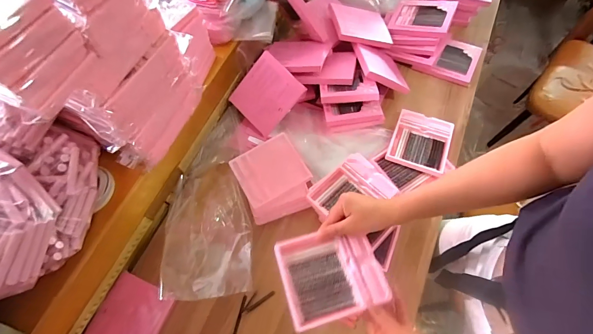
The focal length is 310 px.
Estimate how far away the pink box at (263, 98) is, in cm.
78.7
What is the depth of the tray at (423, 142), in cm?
77.3
